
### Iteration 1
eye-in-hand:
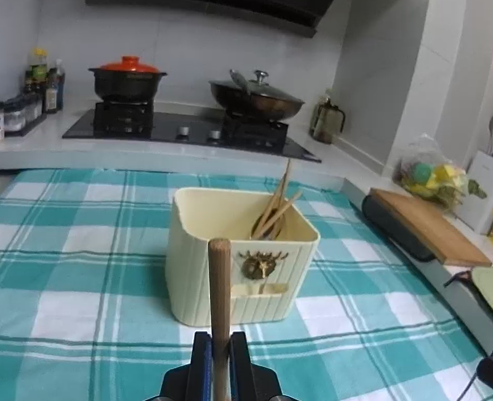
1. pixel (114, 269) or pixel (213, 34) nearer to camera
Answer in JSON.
{"value": "pixel (114, 269)"}

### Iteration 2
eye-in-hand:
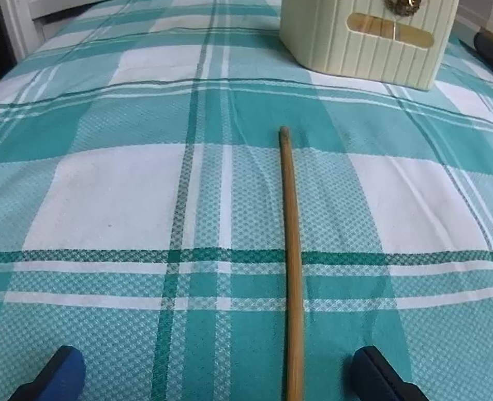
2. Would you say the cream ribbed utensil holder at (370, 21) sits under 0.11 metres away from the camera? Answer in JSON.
{"value": false}
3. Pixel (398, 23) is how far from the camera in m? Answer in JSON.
{"value_m": 0.24}

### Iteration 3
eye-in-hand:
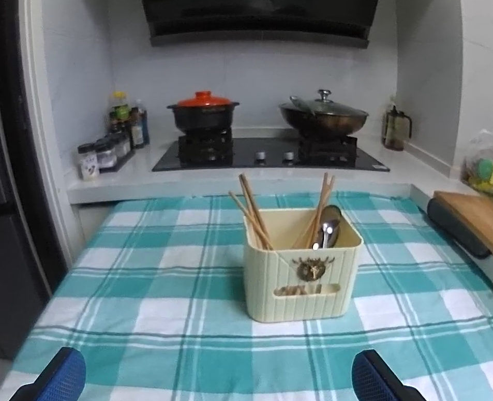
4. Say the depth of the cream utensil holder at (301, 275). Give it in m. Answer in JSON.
{"value_m": 0.41}
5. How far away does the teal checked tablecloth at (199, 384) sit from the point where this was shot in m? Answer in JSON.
{"value_m": 0.34}

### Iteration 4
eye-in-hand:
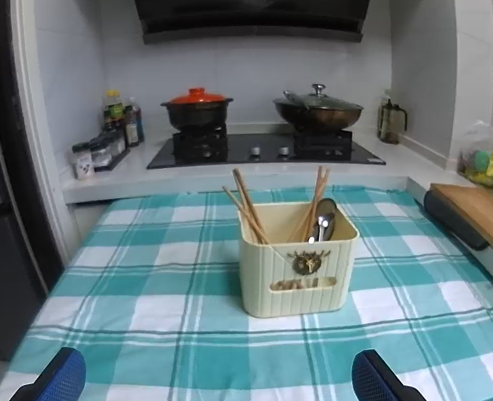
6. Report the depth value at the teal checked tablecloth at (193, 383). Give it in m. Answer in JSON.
{"value_m": 0.33}
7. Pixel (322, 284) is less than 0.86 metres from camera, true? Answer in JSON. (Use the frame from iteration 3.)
{"value": true}
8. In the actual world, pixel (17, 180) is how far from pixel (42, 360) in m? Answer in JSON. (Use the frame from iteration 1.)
{"value_m": 0.51}
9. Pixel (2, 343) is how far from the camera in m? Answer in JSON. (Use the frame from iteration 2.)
{"value_m": 0.09}
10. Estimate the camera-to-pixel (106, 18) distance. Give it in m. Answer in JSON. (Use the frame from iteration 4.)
{"value_m": 1.14}
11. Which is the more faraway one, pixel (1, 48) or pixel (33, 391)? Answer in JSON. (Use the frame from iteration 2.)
{"value": "pixel (1, 48)"}
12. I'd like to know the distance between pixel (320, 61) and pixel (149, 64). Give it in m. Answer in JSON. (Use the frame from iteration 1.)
{"value_m": 0.72}
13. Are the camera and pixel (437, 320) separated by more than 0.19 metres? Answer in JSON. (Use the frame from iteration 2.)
{"value": false}
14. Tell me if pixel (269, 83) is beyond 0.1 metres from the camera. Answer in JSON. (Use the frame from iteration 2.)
{"value": true}
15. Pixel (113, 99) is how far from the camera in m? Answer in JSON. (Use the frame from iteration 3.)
{"value_m": 1.24}
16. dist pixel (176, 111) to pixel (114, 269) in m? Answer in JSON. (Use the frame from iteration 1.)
{"value_m": 0.95}
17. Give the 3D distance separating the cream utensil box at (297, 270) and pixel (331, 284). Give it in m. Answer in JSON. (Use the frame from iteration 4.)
{"value_m": 0.06}
